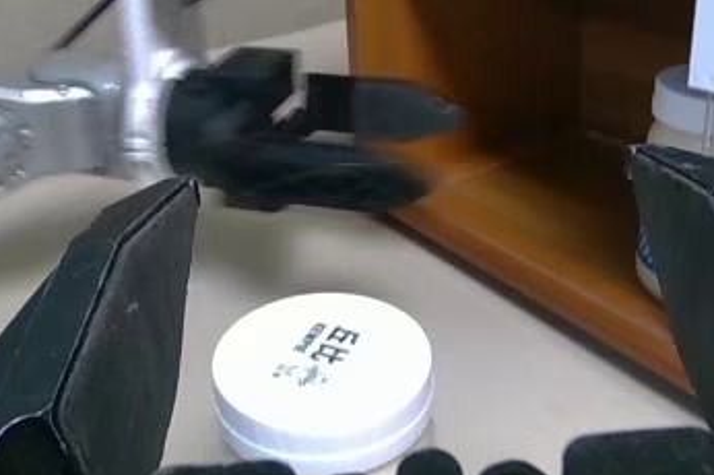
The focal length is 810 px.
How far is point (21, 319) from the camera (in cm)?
7.7
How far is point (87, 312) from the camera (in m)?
0.08
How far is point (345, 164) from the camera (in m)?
0.28
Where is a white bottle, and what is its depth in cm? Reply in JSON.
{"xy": [325, 372], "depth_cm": 18.5}
